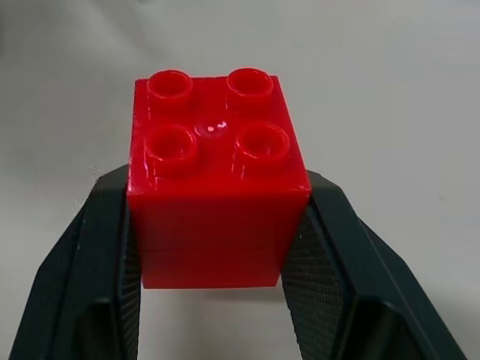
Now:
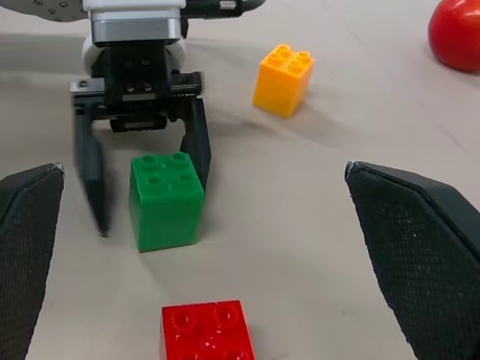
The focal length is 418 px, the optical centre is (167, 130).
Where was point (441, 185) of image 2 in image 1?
on the gripper
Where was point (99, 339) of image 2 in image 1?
hidden
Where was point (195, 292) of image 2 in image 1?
hidden
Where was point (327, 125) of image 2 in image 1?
out of view
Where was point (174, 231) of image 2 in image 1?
hidden
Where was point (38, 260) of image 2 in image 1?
on the gripper
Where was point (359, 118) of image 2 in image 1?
out of view
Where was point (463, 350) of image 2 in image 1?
on the gripper
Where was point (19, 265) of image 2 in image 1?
on the gripper
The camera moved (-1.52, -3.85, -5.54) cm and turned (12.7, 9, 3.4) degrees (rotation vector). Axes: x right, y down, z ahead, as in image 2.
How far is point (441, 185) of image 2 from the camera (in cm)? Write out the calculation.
Match in image 1: it moves with the camera, so can't triangulate
Estimated depth ≈ 7.8 cm
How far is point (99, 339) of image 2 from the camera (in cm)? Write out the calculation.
Match in image 1: hidden, so can't triangulate
Estimated depth ≈ 19.0 cm
